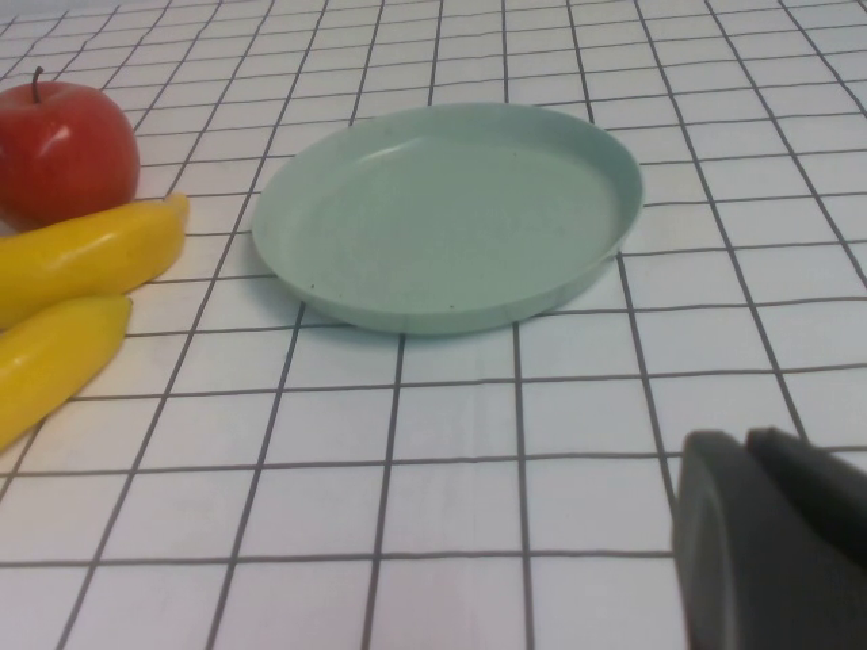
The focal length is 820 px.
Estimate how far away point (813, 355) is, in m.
0.328
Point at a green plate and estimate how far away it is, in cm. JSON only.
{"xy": [447, 213], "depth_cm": 42.8}
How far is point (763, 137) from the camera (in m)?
0.468
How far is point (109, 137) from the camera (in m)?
0.433
